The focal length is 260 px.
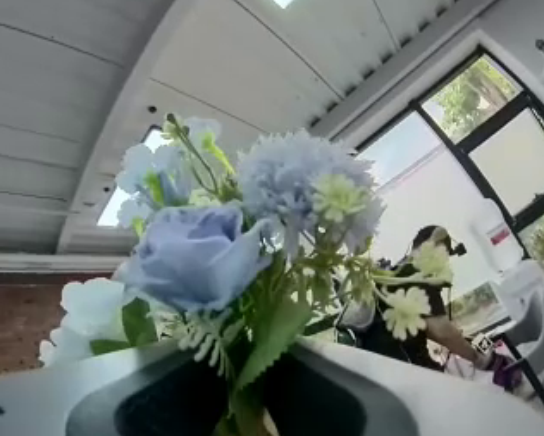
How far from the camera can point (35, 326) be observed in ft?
6.707

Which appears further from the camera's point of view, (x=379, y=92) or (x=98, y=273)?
(x=98, y=273)

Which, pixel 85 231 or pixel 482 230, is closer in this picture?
pixel 482 230

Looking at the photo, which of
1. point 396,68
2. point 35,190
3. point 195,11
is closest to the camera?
point 195,11

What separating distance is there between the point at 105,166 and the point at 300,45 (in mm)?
1917

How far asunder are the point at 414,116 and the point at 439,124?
0.976ft

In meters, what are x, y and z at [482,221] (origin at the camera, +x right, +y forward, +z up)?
(1.443, 1.542, -0.033)

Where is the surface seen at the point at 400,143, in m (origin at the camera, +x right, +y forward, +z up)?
(1.373, 2.595, 0.777)

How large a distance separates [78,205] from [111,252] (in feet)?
5.042

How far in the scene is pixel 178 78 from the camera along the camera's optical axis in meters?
1.627

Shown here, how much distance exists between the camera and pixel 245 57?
1.705 meters

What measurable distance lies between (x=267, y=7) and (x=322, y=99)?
1.127 m

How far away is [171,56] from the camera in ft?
4.808

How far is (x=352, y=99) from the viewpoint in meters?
2.466

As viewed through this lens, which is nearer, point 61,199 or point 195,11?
point 195,11

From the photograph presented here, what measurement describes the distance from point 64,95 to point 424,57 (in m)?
3.011

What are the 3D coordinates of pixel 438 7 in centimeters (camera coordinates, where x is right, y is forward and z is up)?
(157.9, 180.2, 191.3)

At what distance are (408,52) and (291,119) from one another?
1.327 meters

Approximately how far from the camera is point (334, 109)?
257.7 centimetres

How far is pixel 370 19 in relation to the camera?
1.760 meters

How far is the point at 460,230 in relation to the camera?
2197mm

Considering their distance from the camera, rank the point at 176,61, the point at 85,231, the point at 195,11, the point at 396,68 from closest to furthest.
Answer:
the point at 195,11 < the point at 176,61 < the point at 396,68 < the point at 85,231

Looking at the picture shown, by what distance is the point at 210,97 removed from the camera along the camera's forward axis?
6.211ft
